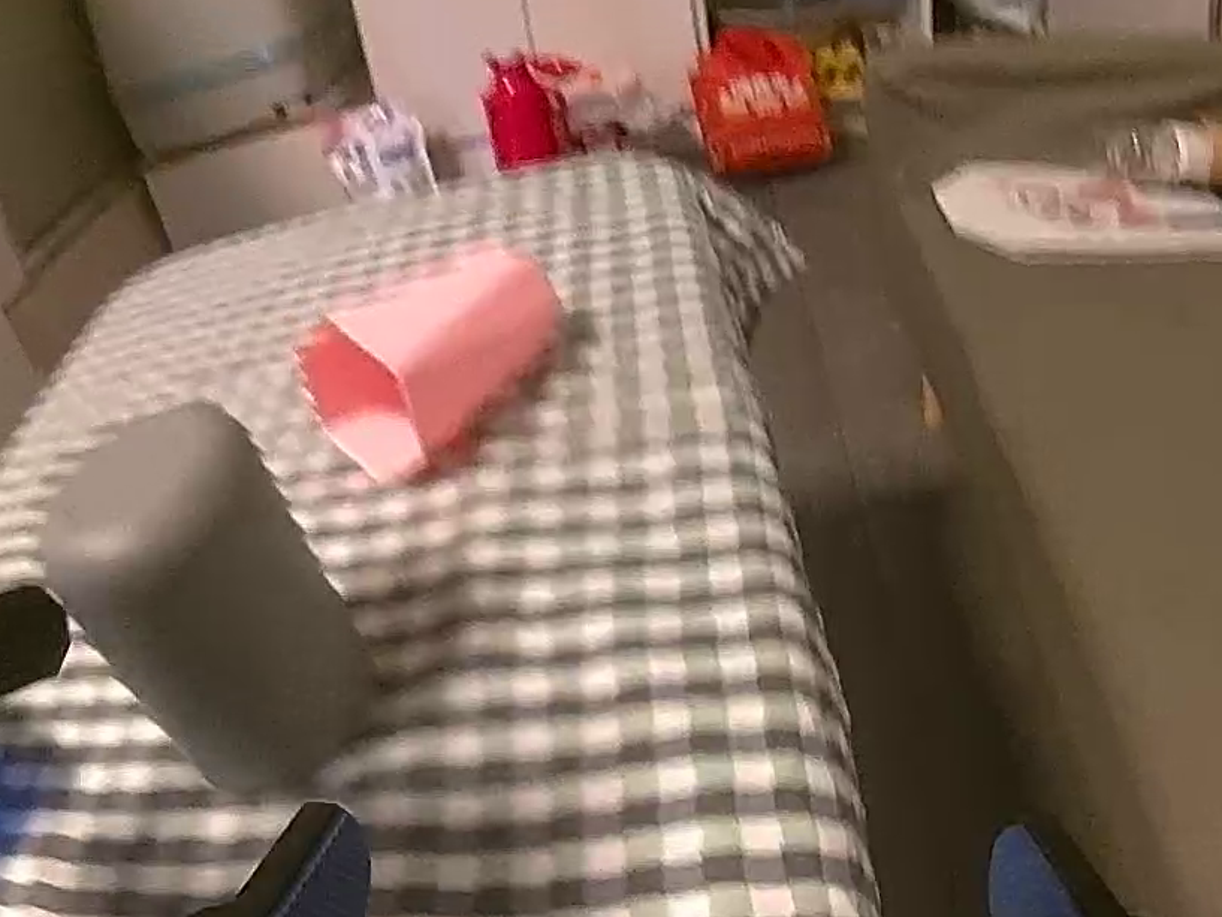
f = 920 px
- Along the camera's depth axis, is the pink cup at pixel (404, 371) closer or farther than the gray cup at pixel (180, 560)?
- Farther.
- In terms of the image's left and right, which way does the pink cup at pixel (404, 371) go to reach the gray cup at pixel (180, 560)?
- Left.
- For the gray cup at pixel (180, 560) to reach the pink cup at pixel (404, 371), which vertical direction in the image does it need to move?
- Up.
